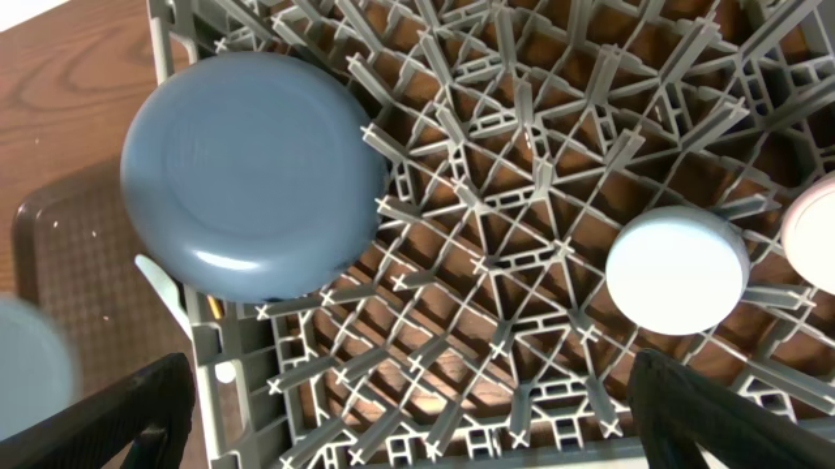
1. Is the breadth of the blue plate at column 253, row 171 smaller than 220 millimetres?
yes
